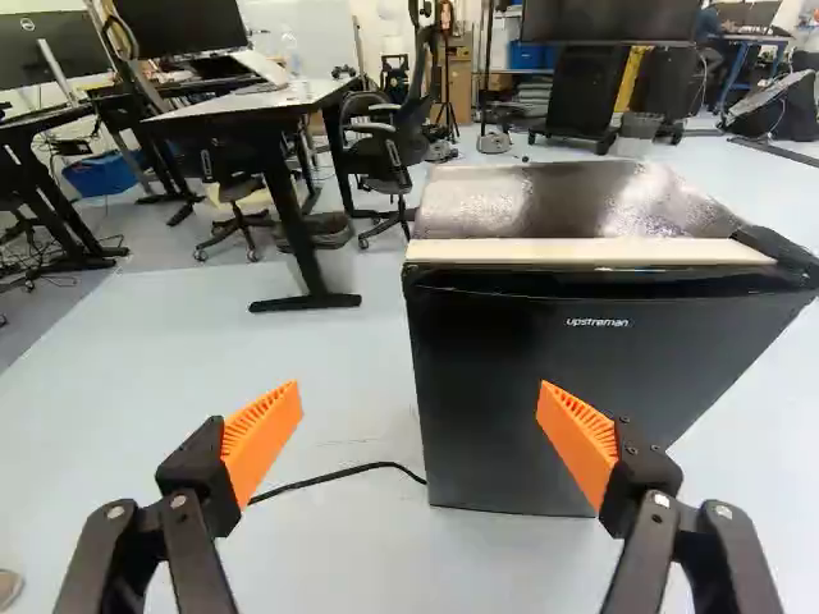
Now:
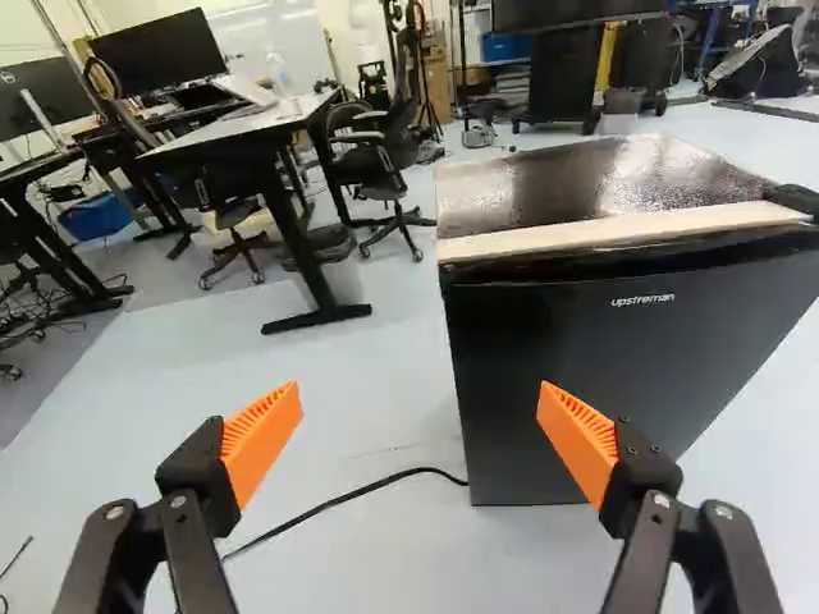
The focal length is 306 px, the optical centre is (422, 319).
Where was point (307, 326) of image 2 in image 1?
[296, 310]
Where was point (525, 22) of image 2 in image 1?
[553, 34]
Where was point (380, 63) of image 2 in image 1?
[404, 56]
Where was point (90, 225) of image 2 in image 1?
[93, 183]
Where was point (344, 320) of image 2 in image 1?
[333, 308]
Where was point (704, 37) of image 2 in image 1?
[729, 72]
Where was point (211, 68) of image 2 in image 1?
[234, 40]
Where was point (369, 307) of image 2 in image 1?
[359, 298]
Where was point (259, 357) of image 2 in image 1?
[244, 335]
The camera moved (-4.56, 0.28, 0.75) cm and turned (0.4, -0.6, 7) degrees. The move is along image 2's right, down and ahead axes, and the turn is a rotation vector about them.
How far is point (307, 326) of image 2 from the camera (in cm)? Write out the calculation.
Same point in image 1: (296, 310)
Lens distortion: small
Corrected for the turn = (296, 310) rotated by (-0.4, 0.6, -7) degrees = (300, 327)
Parallax in x = 300 - 307 = -7 px, too small to triangulate
Depth ~ 158.2 cm
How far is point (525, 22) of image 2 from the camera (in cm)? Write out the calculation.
Same point in image 1: (553, 34)
Lens distortion: too large to triangulate
Depth ~ 299.2 cm
